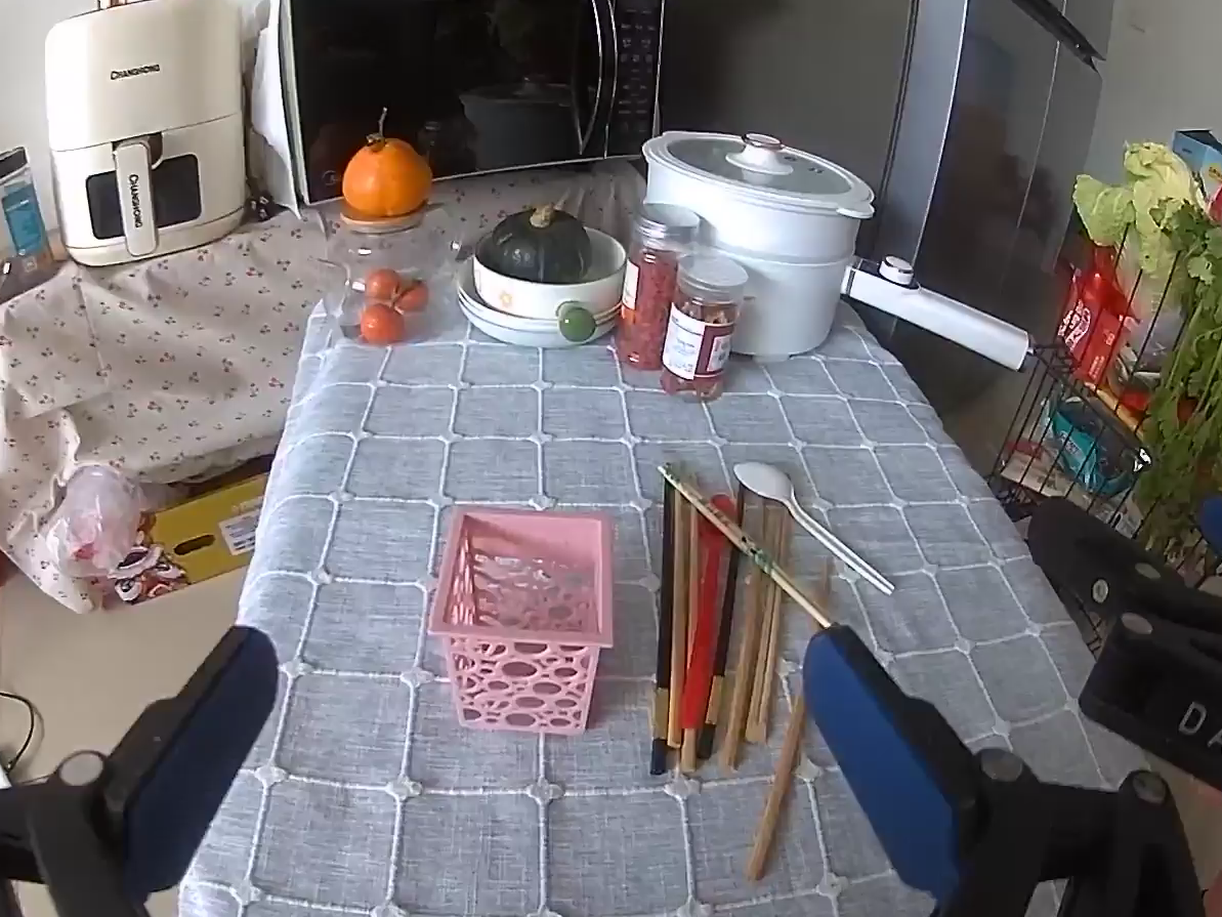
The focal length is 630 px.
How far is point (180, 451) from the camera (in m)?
0.634
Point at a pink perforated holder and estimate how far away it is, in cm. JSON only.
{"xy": [522, 598], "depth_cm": 33.6}
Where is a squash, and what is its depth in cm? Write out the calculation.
Pixel: (540, 243)
Edges: (489, 236), (591, 249)
Size in pixels = √((591 − 489)² + (249 − 236)²) = 103 px
True size ≈ 9.7 cm
Distance from the camera = focal length × true size ÷ size in pixels = 630 × 9.7 ÷ 103 = 59.3 cm
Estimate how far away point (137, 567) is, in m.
0.673
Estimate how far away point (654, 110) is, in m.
0.706
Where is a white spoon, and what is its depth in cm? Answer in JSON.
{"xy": [761, 478], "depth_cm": 46.0}
